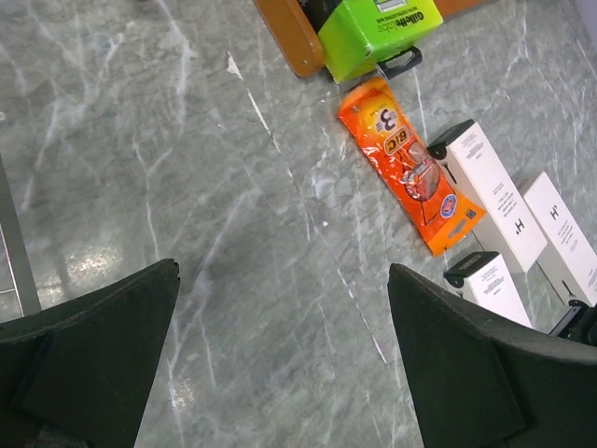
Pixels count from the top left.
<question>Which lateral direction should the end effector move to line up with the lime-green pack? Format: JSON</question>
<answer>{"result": "right"}</answer>
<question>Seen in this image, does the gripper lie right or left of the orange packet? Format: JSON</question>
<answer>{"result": "left"}</answer>
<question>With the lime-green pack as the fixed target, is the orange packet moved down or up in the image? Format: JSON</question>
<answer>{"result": "up"}</answer>
